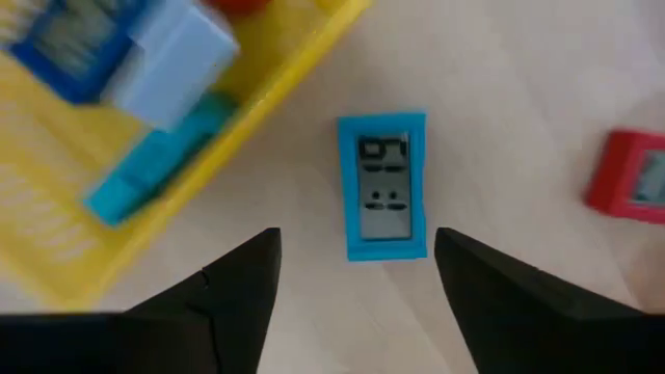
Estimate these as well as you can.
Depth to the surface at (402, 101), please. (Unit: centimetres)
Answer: 14.6 cm
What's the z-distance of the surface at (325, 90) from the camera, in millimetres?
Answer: 147 mm
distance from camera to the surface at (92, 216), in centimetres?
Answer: 14.9 cm
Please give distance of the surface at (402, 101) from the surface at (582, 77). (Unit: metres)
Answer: 0.073 m
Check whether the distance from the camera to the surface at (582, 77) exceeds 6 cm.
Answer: yes
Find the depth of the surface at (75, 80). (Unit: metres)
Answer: 0.120 m
